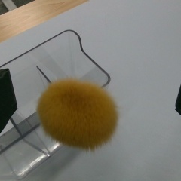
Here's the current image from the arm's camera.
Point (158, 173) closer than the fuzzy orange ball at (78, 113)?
no
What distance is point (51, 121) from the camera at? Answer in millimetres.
63 mm
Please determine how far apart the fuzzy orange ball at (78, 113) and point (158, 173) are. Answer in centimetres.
17 cm
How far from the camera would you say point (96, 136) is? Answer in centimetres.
6 cm
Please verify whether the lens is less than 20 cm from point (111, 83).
no
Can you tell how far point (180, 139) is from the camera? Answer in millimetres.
206 mm
